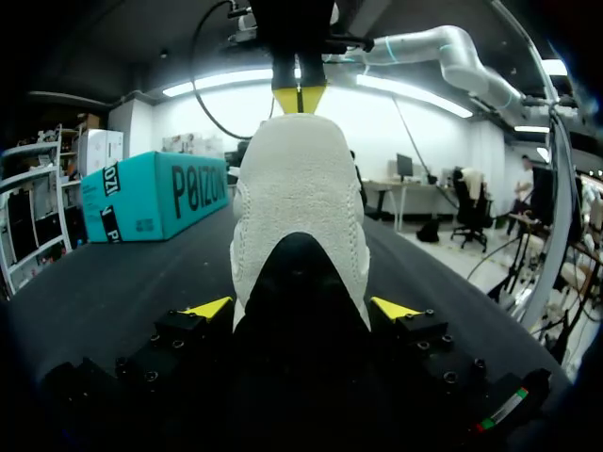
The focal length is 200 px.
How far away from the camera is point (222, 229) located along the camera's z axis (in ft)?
1.17

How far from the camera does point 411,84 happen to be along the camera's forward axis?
227.3 cm

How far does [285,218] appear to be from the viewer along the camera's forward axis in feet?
0.23

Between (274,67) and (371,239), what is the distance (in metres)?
0.26

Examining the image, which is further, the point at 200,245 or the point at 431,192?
the point at 431,192

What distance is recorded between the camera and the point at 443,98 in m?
2.35

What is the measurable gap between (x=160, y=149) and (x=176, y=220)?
3749 millimetres

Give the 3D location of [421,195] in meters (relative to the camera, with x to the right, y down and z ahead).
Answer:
(2.289, -0.687, 3.291)

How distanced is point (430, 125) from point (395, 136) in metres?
0.96

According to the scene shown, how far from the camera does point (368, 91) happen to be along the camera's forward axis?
9.090 ft

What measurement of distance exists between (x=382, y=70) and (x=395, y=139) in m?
1.31

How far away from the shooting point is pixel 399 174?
2.84 metres

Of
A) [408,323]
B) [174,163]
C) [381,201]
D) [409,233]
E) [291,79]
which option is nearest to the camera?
[408,323]

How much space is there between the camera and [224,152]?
274.2 cm

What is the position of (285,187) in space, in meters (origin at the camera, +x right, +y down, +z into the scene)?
(-0.006, -0.016, 0.072)

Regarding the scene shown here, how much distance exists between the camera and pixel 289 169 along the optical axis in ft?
0.24

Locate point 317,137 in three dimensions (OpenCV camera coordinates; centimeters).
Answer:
(0.6, -3.8, 7.4)

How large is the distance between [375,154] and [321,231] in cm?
354.1

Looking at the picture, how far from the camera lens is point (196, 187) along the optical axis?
0.41m

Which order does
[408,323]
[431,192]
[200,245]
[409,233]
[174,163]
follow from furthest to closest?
[431,192] > [409,233] > [174,163] > [200,245] > [408,323]

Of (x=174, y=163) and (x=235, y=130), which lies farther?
(x=235, y=130)

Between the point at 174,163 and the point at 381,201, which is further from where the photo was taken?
the point at 381,201

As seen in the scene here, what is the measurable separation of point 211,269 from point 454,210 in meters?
4.70
